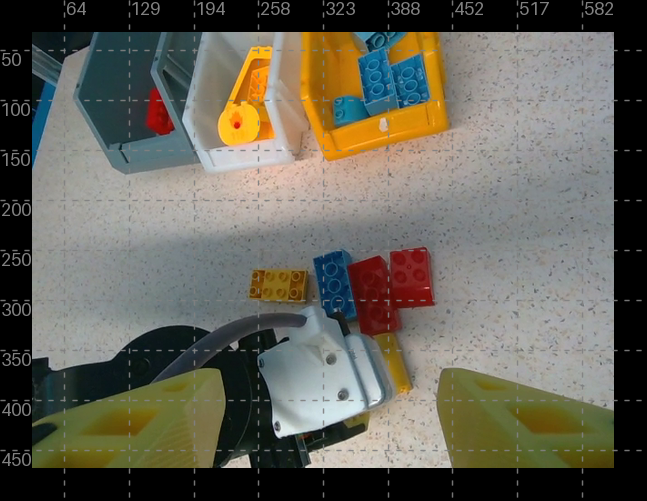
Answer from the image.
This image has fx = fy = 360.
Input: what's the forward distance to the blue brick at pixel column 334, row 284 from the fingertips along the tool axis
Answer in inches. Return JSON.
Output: {"answer_in": 8.4}
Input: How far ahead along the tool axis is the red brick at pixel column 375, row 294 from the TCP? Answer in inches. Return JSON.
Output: {"answer_in": 7.6}
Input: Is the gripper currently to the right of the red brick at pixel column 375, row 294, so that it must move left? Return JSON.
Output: {"answer": false}
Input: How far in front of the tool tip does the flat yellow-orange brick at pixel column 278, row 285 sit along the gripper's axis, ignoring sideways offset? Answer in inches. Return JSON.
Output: {"answer_in": 9.2}
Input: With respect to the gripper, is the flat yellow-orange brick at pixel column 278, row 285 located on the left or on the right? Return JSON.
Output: {"answer": "left"}
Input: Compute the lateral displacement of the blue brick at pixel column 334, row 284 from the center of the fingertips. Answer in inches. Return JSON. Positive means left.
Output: {"left_in": -0.3}
